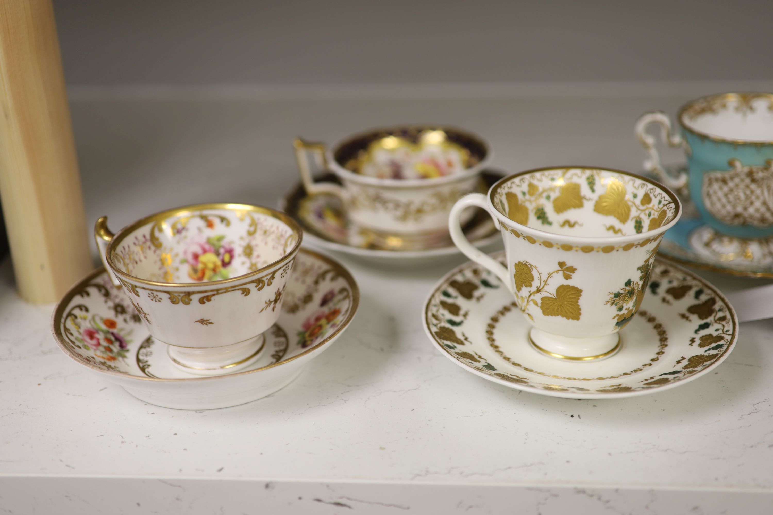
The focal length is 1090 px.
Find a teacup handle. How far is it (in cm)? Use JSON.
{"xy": [466, 243], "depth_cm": 51.1}
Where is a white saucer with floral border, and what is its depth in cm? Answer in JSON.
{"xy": [640, 361], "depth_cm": 49.1}
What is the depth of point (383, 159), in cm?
67.5
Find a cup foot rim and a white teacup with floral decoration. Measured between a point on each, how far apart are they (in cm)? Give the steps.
Cup foot rim: at (223, 363), depth ~ 49.7 cm
White teacup with floral decoration: at (573, 250), depth ~ 46.2 cm
Offset in the image plane ~ 16.3 cm
Depth offset = 49.7 - 46.2 = 3.5 cm
Straight-line distance = sqrt(offset in the image plane**2 + depth offset**2) = sqrt(16.3**2 + 3.5**2) = 16.7 cm
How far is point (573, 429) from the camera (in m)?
0.466
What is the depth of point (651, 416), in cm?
47.0
